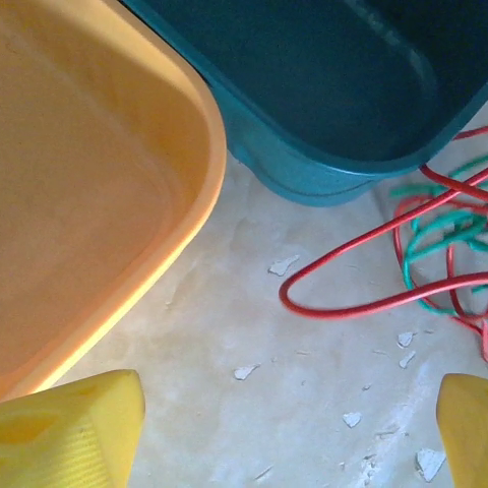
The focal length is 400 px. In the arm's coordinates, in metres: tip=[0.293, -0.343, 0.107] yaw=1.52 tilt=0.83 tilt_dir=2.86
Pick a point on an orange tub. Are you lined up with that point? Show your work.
Orange tub: at (70, 184)
Going straight down, the gripper lands at: (240, 391)
Offset right in the picture ≈ -0.083 m
Offset up in the picture ≈ 0.088 m
Picture right, in the arm's axes = (cos(yaw), sin(yaw)) = (cos(1.52), sin(1.52)) = (0.051, 0.999)
Picture up, in the arm's axes = (-sin(yaw), cos(yaw)) = (-0.999, 0.051)
Move = offset right · picture right + offset up · picture up = -0.083 · (0.051, 0.999) + 0.088 · (-0.999, 0.051) = (-0.092, -0.078) m
Target = tip + move = (0.293, -0.343) + (-0.092, -0.078) = (0.201, -0.421) m
Length of the move = √((-0.092)² + (-0.078)²) = 0.121 m
Lined up (within 0.02 m)? 0.121 ≥ 0.02, so no
